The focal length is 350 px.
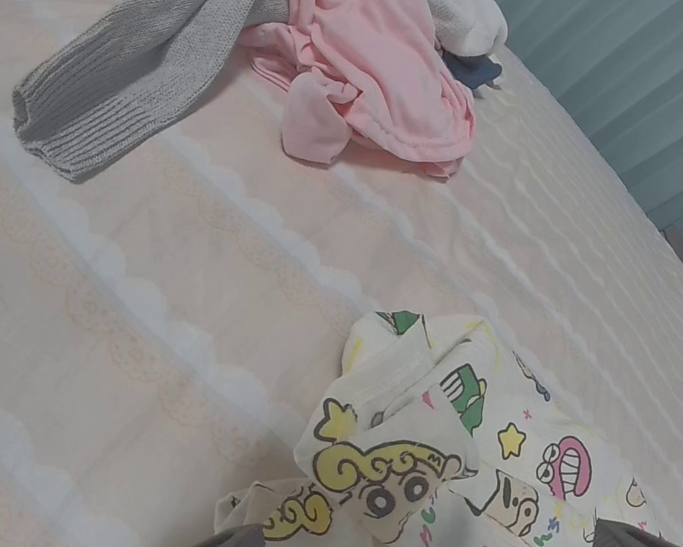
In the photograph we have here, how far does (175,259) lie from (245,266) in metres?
0.034

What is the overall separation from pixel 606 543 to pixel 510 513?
90 mm

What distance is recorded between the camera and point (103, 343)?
0.437 ft

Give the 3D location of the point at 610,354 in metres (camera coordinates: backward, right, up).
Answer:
(-0.310, 0.298, -0.079)

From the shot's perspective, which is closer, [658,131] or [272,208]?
[272,208]

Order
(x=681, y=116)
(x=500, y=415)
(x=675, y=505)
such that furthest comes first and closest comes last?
(x=681, y=116)
(x=675, y=505)
(x=500, y=415)

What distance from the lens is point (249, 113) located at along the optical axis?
241mm

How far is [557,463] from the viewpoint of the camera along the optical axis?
17.7 cm

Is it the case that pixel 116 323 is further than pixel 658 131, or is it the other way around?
pixel 658 131

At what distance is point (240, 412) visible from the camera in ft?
0.461

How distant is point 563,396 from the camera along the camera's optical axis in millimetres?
235

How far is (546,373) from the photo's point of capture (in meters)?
0.238

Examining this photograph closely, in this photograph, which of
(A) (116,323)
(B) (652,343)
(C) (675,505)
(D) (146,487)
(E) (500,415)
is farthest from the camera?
(B) (652,343)

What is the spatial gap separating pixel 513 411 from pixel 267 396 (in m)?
0.146

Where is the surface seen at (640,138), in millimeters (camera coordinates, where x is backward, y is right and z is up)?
(-1024, 1076, 588)

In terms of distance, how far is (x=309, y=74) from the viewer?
22.0 centimetres

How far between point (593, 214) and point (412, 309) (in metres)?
0.525

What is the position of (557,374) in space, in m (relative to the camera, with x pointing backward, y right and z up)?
(-0.245, 0.176, -0.078)

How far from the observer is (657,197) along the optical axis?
108.9 centimetres

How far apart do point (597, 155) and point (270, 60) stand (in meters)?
1.015

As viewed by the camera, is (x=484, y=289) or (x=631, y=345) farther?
(x=631, y=345)

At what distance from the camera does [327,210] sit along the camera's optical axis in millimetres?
224

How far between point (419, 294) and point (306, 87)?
14.3 cm
